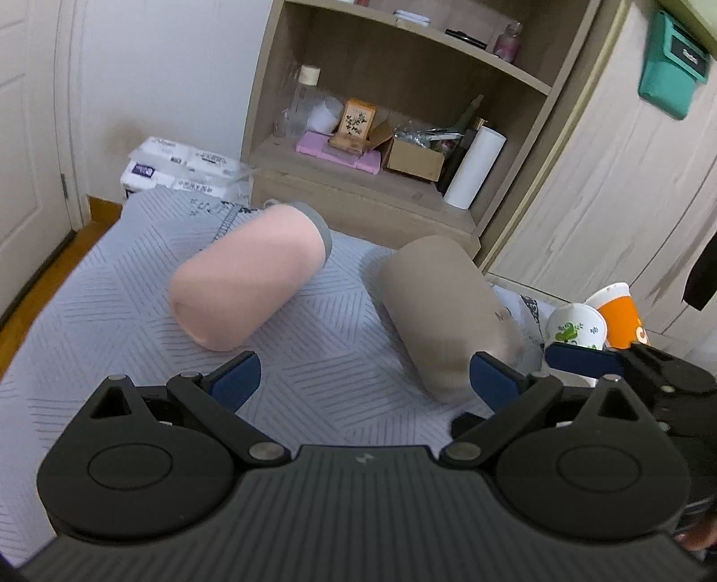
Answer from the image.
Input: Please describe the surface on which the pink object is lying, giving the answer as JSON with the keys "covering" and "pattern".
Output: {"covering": "pale bluish-grey cloth", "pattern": "geometric lines"}
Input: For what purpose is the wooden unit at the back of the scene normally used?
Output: It is normally used for storing and displaying items on its shelves.
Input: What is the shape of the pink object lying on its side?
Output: It is roughly cylindrical, with rounded edges at the end nearest the camera.
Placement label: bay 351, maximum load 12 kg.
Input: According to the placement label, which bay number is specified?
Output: Bay 351
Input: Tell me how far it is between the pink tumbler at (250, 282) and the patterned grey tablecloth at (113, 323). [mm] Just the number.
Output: 106
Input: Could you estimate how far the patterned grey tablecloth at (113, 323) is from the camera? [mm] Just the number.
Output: 175
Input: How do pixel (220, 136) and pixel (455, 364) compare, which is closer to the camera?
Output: pixel (455, 364)
